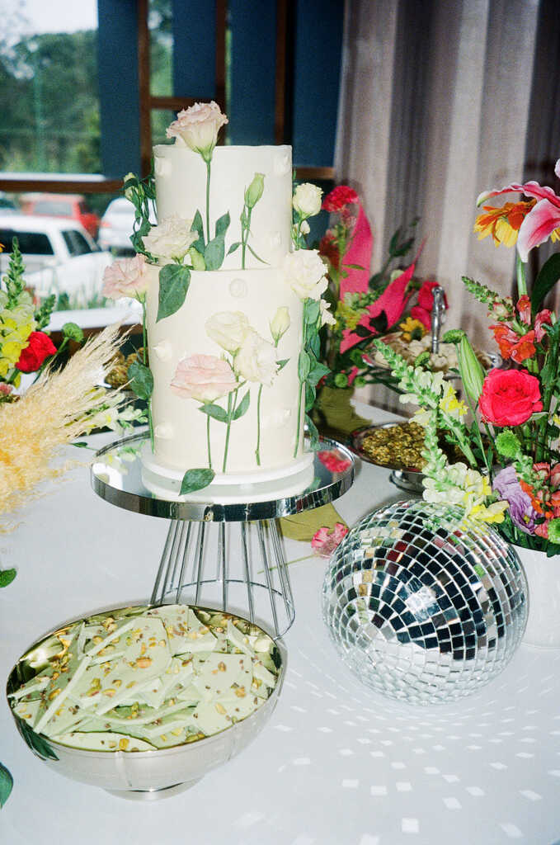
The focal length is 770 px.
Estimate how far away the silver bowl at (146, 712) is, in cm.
61.9
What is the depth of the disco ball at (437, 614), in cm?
77.8
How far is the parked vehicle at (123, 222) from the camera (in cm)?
343.0
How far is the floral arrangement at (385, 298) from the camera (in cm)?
150.2
